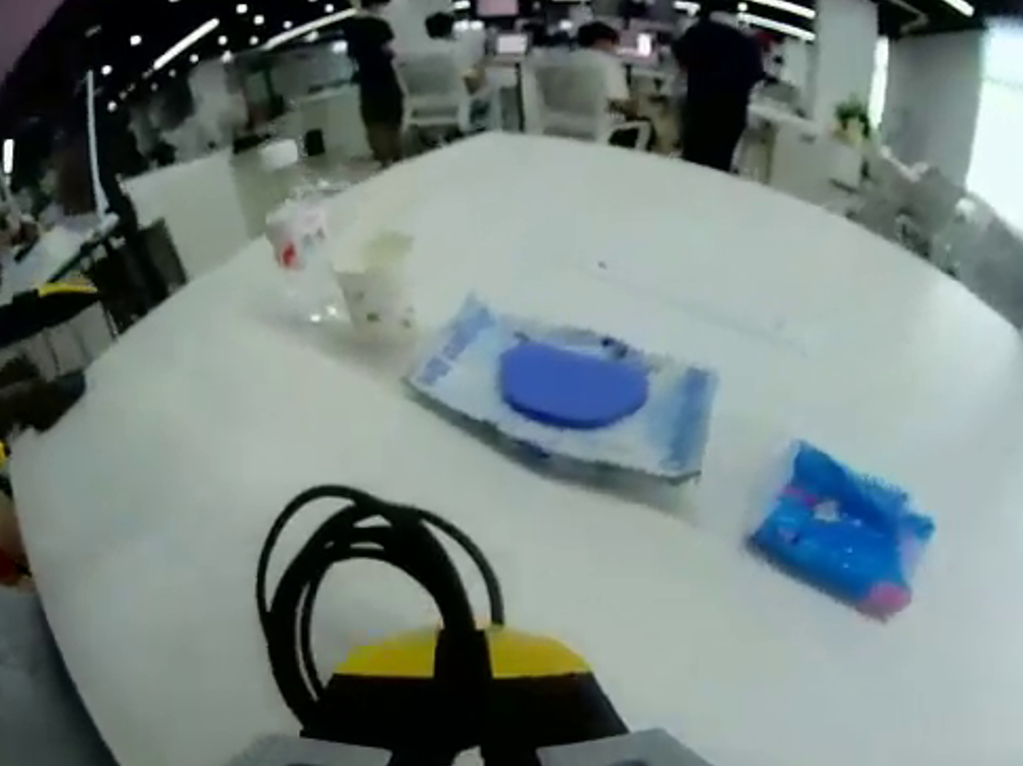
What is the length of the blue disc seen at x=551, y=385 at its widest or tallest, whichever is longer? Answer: approx. 4.0 inches
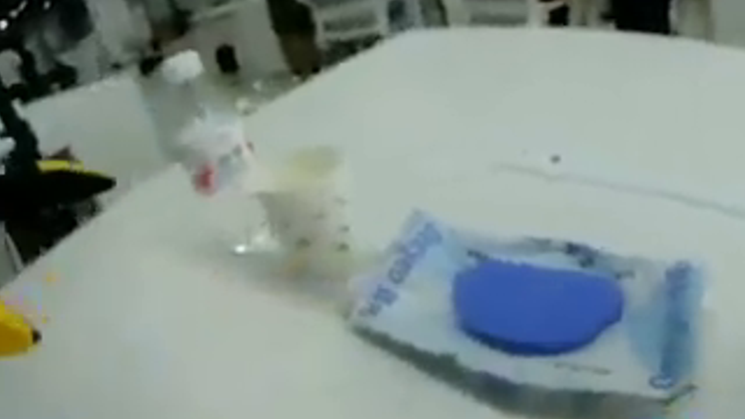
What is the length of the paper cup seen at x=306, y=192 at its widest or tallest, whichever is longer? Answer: approx. 3.5 inches
